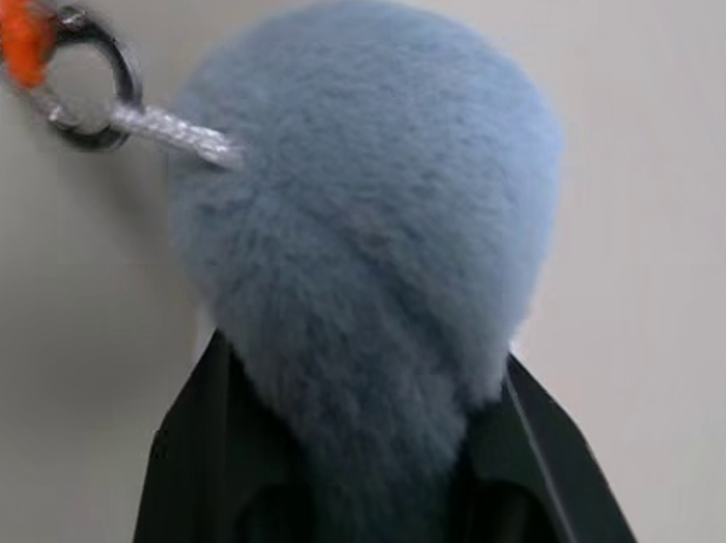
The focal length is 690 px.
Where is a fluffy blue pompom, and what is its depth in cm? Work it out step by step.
Location: (360, 217)
Edges: (190, 279), (510, 346)
Size in the image = √((510 − 190)² + (346 − 279)²) = 327 px
Actual size ≈ 3.2 cm
Distance from the camera = focal length × actual size ÷ size in the image = 690 × 3.2 ÷ 327 = 6.8 cm
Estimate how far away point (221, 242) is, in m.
0.069
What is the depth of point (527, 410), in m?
0.065
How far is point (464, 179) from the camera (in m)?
0.066
